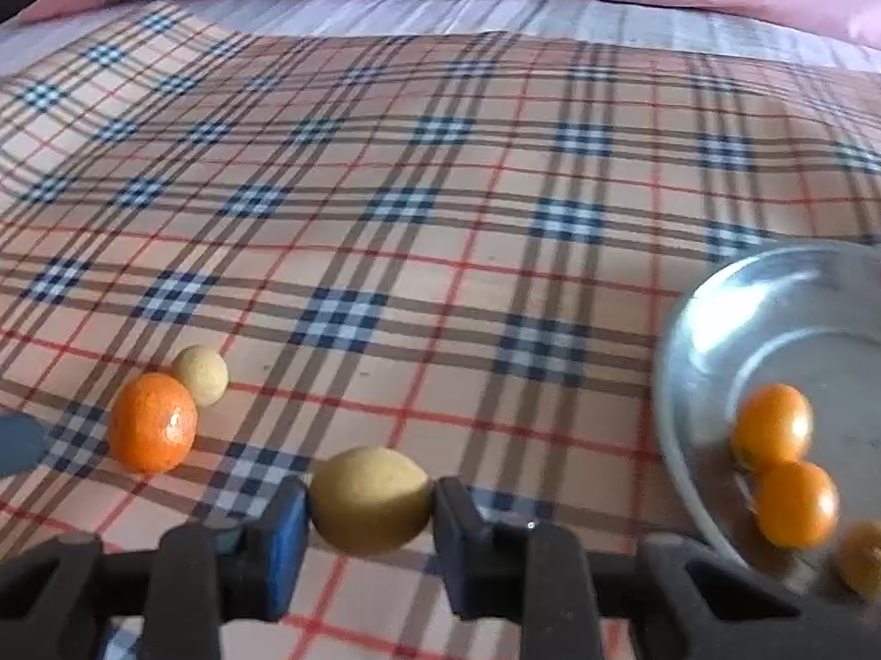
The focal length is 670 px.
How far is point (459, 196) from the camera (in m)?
0.387
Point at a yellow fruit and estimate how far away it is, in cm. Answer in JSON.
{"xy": [370, 500], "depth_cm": 13.2}
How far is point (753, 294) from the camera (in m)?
0.275
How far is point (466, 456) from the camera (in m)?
0.258
